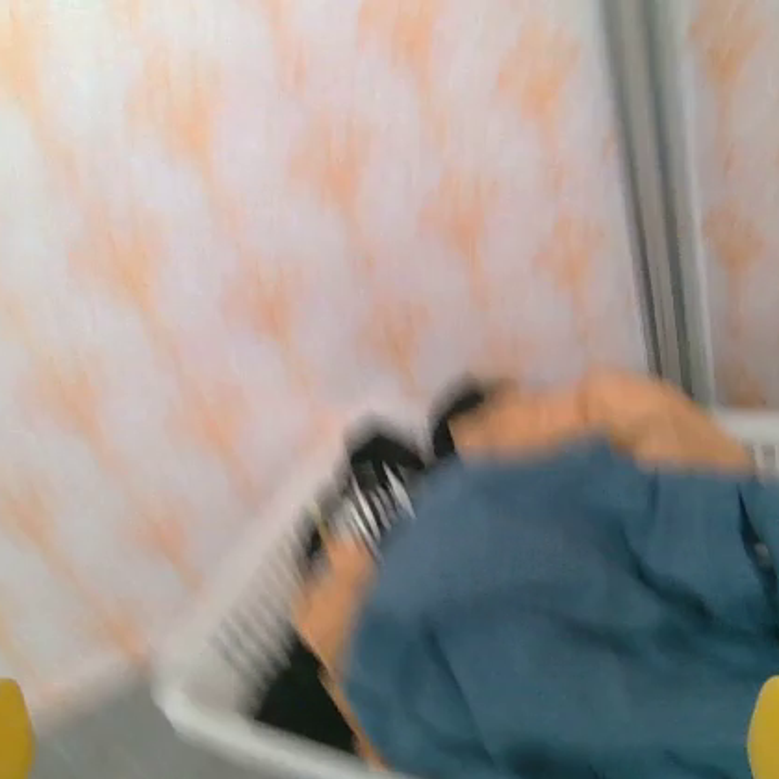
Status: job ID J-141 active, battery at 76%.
1. Straight-line distance, gripper fingertips to the slate-blue t-shirt at [585, 631]?
0.245 meters
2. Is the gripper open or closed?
Open
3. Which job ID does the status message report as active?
The active job ID is J-141.
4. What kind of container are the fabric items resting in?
A white plastic basket
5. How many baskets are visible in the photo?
There is one basket visible.
